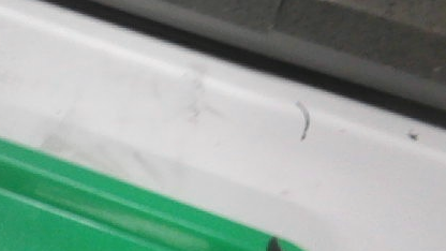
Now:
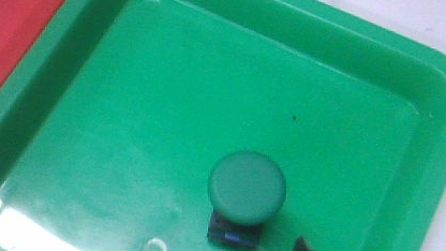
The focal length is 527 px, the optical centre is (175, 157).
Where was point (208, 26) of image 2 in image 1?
[35, 219]
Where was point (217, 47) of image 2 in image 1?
[47, 246]
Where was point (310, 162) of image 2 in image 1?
out of view
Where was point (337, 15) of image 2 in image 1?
[173, 210]
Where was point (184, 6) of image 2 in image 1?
[6, 196]
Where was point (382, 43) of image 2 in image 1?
[226, 241]
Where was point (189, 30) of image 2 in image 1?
[12, 228]
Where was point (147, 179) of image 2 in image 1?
out of view
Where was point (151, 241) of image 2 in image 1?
out of view
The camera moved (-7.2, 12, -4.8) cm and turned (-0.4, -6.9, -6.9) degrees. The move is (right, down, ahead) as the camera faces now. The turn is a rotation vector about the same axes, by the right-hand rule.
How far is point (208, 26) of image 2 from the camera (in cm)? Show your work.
In image 1: (35, 219)
Lens distortion: small
With the camera's turn undone = (35, 219) rotated by (0.4, 6.9, 6.9) degrees = (95, 201)
Shift in y = 201 - 26 = 175 px
Pixels from centre = 201 - 157 = 44 px
Depth = (focal length * move down - pixels from centre * move ahead) / shift = (527 * 12 - 44 * (-4.8)) / 175 = (6324 - (-211.2)) / 175 = 6535.2 / 175 = 37.3 cm
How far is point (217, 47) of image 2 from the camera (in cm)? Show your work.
In image 1: (47, 246)
Lens distortion: small
With the camera's turn undone = (47, 246) rotated by (0.4, 6.9, 6.9) degrees = (103, 228)
Shift in y = 228 - 47 = 181 px
Pixels from centre = 228 - 157 = 71 px
Depth = (focal length * move down - pixels from centre * move ahead) / shift = (527 * 12 - 71 * (-4.8)) / 181 = (6324 - (-340.8)) / 181 = 6664.8 / 181 = 36.8 cm
